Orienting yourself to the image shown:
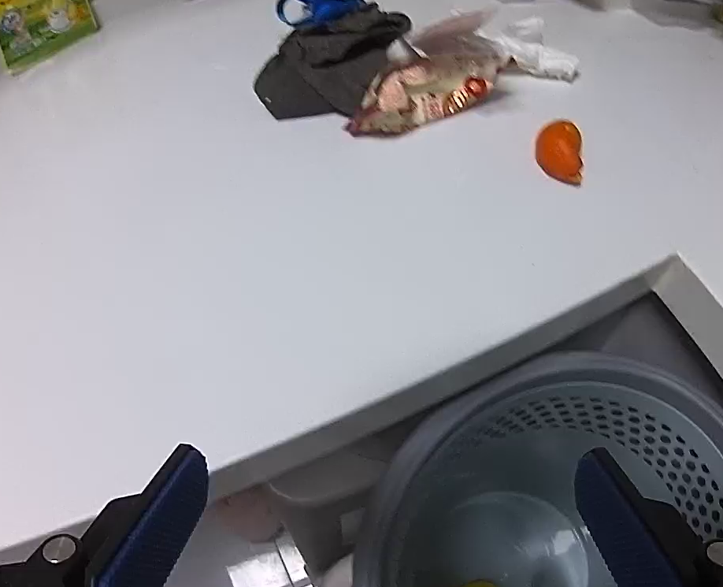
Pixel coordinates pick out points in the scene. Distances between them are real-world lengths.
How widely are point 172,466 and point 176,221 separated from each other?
0.191 metres

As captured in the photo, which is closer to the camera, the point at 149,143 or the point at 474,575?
the point at 149,143

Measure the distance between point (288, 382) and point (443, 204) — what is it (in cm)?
12.9

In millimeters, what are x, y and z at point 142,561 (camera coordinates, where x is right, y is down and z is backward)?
(-42, 49, -74)

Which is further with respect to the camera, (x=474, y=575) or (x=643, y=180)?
(x=474, y=575)

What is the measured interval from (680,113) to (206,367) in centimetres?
40.9

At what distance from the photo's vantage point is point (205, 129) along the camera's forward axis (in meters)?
0.311

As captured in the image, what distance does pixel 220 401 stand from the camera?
19.5 centimetres

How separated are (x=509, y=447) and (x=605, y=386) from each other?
4.12 inches

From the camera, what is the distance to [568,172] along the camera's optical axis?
10.27 inches

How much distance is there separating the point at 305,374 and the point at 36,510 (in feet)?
0.466

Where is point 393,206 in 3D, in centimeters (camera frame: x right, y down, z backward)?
(1.7, -4.7, -25.7)

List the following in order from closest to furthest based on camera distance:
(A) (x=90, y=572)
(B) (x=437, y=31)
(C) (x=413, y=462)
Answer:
1. (A) (x=90, y=572)
2. (C) (x=413, y=462)
3. (B) (x=437, y=31)

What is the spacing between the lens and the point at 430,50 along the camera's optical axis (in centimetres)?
28.3

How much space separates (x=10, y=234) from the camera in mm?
265

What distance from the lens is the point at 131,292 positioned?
0.754 ft

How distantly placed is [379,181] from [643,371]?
0.646 ft

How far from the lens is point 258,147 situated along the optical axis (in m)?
0.294

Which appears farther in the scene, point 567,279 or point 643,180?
point 643,180

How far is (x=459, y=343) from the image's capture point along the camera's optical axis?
20.7cm

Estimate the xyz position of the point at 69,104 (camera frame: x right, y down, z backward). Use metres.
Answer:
(-0.272, -0.177, -0.364)

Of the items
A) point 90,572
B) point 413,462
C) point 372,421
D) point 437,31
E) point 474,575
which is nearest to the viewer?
point 90,572

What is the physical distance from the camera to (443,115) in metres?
0.304
